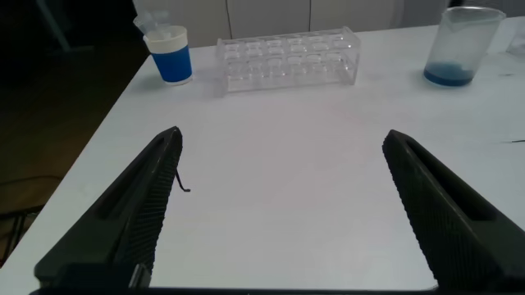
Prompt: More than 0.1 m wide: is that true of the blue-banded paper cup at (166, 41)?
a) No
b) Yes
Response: a

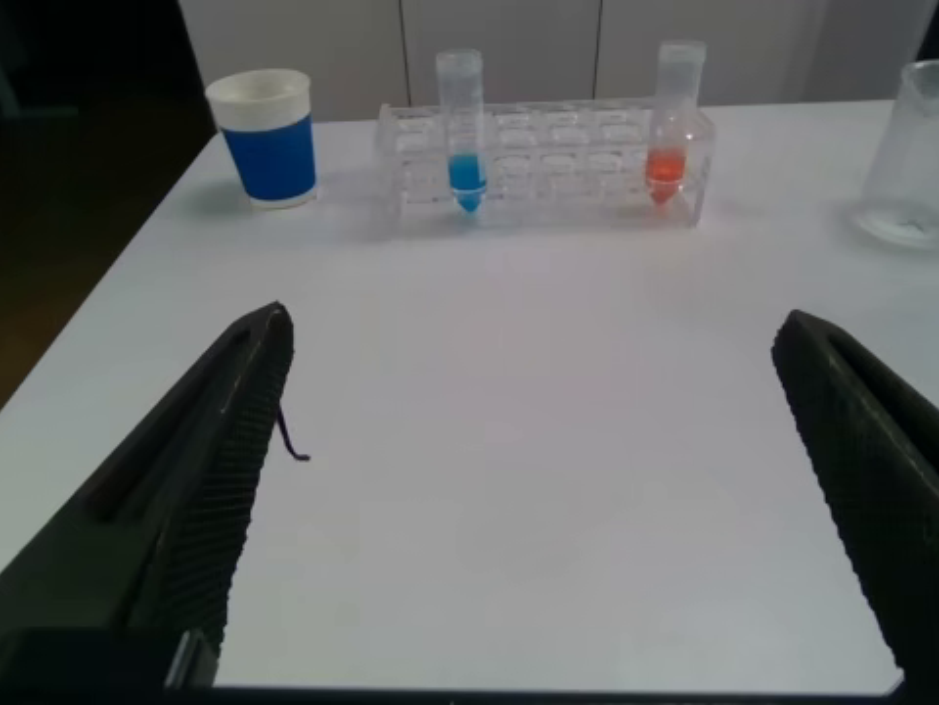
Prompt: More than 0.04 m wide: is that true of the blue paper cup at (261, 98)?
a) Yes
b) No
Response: a

